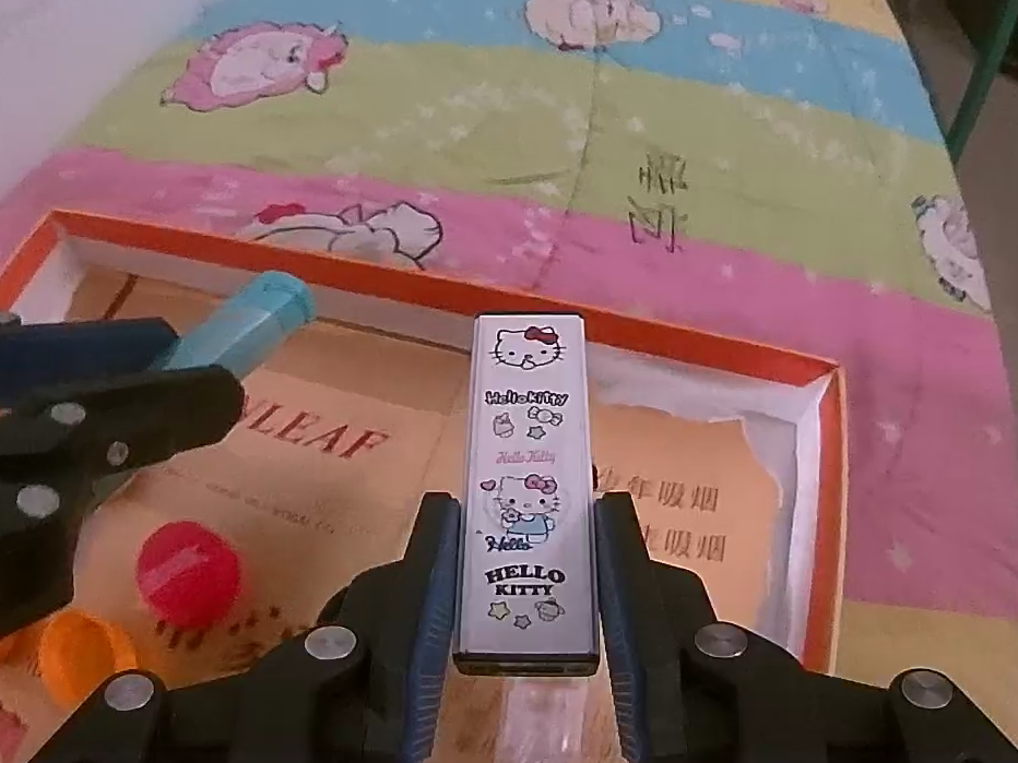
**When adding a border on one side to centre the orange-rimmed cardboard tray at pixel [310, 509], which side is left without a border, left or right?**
right

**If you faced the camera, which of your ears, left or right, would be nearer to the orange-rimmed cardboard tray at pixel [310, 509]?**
right

